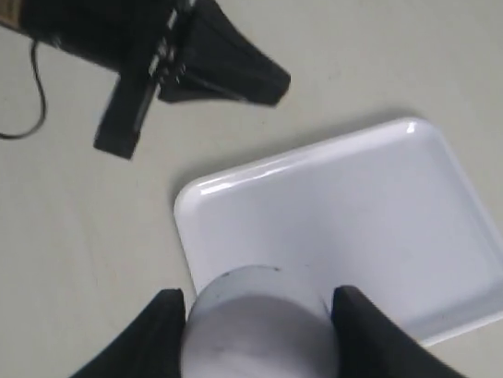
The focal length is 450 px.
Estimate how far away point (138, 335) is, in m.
0.090
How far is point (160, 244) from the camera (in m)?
0.389
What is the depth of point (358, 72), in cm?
45.1
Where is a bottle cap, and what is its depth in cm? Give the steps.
Position in the image: (258, 360)
Endpoints: (182, 350), (336, 350)
Size in pixels = 336 - 182 = 154 px
Actual size ≈ 3.4 cm
Distance = focal length × actual size / size in pixels = 450 × 3.4 / 154 = 9.9 cm
